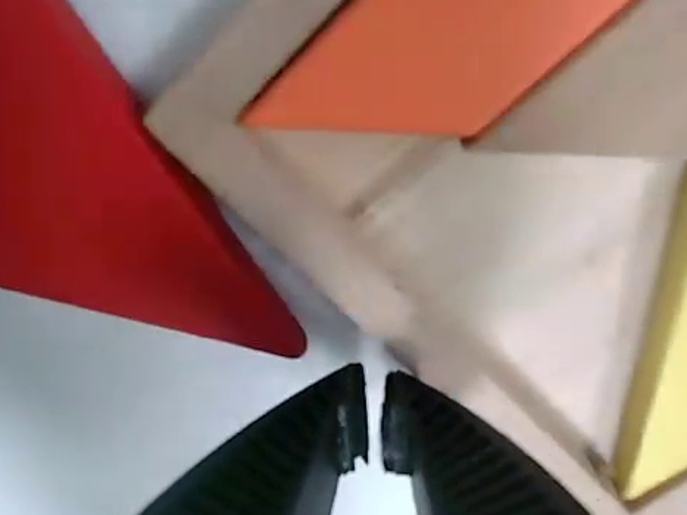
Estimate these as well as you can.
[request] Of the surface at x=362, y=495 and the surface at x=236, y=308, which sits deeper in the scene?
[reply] The surface at x=362, y=495.
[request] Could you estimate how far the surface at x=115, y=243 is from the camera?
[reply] 4.4 inches.
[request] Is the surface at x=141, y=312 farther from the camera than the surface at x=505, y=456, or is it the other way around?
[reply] The surface at x=141, y=312.
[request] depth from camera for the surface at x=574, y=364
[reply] 4.6 inches.
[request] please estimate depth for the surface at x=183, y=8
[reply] 4.0 inches.
